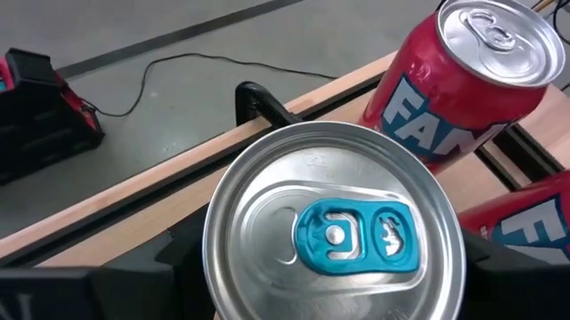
<question>Which of these is nearer to the robot's fingertips: the silver-and-red can at (477, 63) or the silver blue-tabbed aluminium can at (333, 240)?
A. the silver blue-tabbed aluminium can
B. the silver-and-red can</question>
<answer>A. the silver blue-tabbed aluminium can</answer>
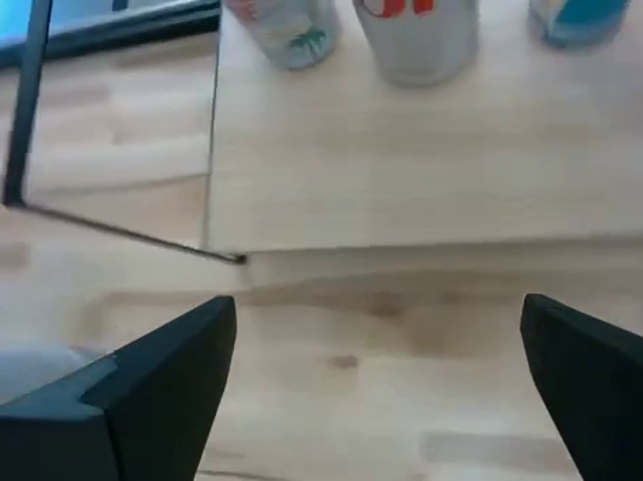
<question>Which of these is nearer to the robot's fingertips: the silver canned beverage at (422, 32) or the blue-tabbed can at (580, 22)?
A. the silver canned beverage
B. the blue-tabbed can</question>
<answer>A. the silver canned beverage</answer>
